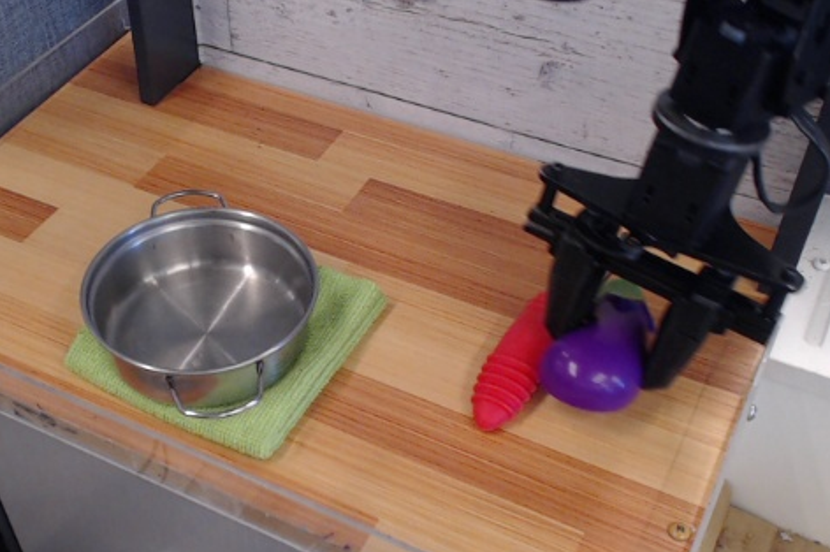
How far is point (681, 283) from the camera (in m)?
0.40
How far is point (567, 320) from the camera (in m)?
0.43
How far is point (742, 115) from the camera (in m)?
0.35
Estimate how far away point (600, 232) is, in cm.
41.9
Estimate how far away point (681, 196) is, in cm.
37.9
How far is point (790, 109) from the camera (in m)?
0.35
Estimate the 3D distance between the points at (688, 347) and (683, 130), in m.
0.09
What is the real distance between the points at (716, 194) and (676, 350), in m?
0.07
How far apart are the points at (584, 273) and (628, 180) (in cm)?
4.1
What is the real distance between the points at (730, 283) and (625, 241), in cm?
4.4
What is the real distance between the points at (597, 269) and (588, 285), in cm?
0.8
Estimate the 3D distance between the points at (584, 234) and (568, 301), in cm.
3.0
